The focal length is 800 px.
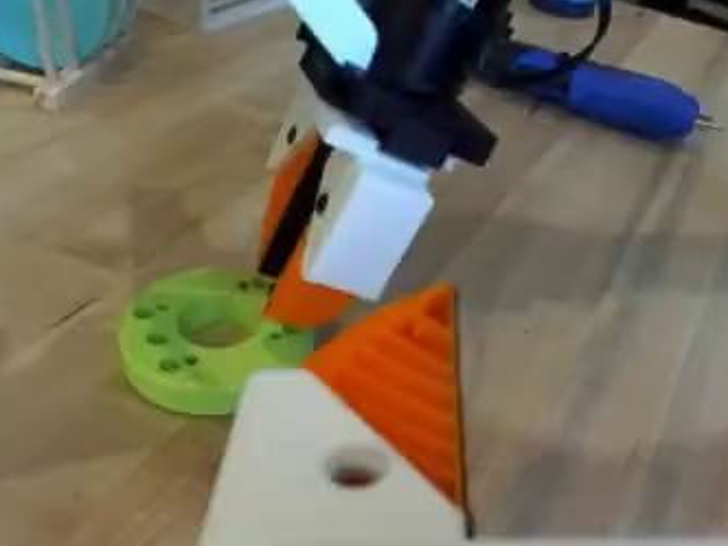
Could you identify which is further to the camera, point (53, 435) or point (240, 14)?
point (240, 14)

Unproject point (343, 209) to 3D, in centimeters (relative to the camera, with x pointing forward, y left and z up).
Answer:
(33.2, 0.8, 2.6)

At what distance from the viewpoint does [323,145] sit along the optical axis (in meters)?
0.362

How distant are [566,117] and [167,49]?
0.339m

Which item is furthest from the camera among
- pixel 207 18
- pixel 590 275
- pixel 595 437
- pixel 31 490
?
pixel 207 18

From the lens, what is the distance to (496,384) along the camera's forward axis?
15.83 inches

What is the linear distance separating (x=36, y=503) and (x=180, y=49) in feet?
1.488

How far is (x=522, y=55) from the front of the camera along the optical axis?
666 millimetres

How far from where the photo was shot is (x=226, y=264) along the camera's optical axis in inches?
18.33

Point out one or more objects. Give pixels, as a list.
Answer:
- orange wedge (395, 376)

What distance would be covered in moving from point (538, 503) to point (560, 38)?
0.589 m

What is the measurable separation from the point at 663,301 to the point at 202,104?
36.5 centimetres

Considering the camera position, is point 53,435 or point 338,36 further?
point 53,435

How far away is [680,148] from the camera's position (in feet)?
2.079

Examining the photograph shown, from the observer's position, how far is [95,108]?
0.597m

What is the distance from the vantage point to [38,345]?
40.6 cm

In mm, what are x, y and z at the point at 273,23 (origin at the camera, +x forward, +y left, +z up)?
(756, 82, 232)

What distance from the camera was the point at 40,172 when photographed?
1.727ft
